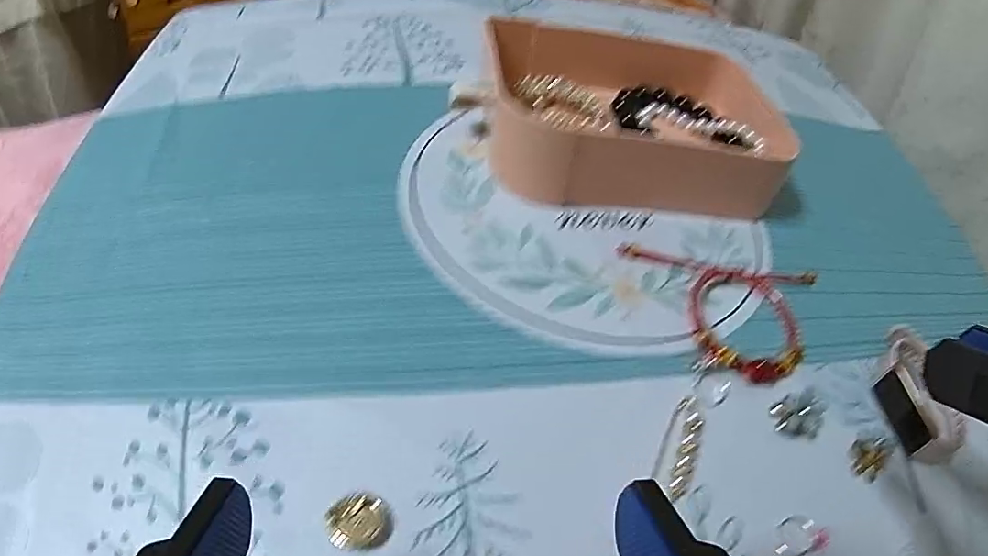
Question: Passing an item from the spot of the gold clip to the spot of the gold round stud, which image direction does it move: right or left? Answer in JSON.
Answer: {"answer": "left"}

Question: Turn the picture a quarter turn counterclockwise: would the gold clip be below or above the gold round stud? Answer in JSON.
Answer: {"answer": "above"}

